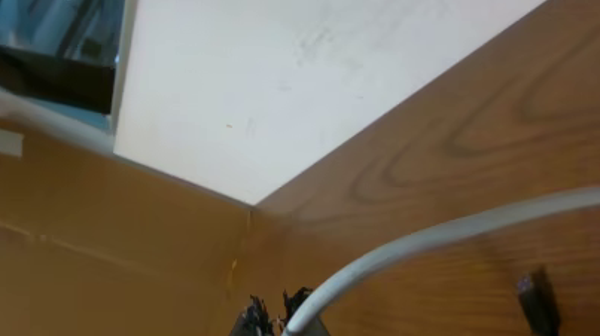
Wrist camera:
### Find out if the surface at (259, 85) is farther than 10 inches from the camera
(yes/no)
Yes

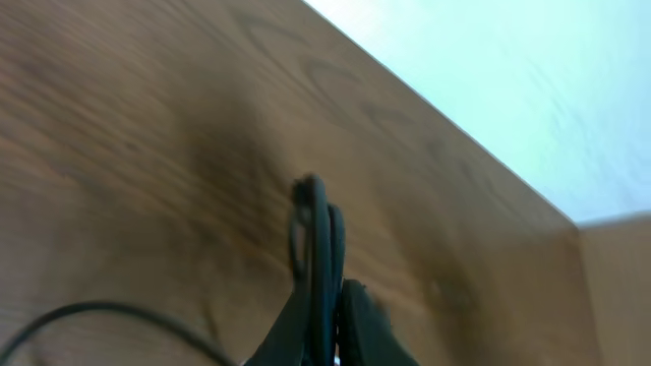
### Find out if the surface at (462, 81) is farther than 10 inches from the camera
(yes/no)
Yes

